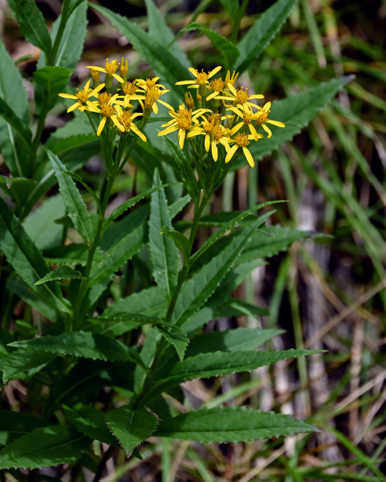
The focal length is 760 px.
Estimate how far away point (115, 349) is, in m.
0.38
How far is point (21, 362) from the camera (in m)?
0.36
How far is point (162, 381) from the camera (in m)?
0.38
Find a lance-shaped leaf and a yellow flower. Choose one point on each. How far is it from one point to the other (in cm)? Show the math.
Lance-shaped leaf: pixel (217, 366), depth ≈ 37.3 cm
Yellow flower: pixel (182, 122), depth ≈ 34.9 cm
Gap across the image ≈ 11.6 cm
Depth gap = 37.3 - 34.9 = 2.4 cm
Total distance = √(gap across the image² + depth gap²) = √(11.6² + 2.4²) = 11.8 cm
